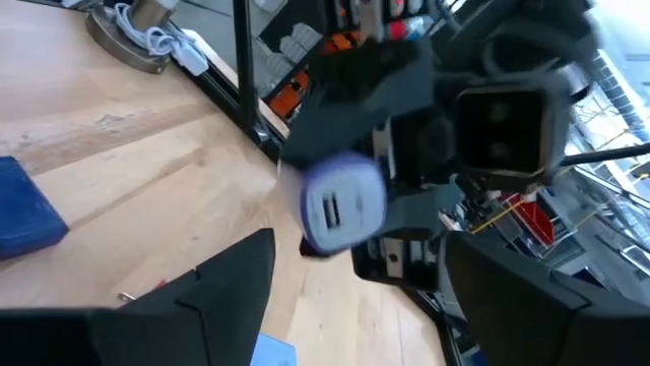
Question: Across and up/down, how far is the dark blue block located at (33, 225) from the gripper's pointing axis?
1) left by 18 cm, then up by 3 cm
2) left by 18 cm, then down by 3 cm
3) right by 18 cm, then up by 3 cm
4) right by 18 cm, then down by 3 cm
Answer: 2

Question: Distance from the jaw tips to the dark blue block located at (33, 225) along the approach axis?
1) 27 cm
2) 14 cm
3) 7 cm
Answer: 3

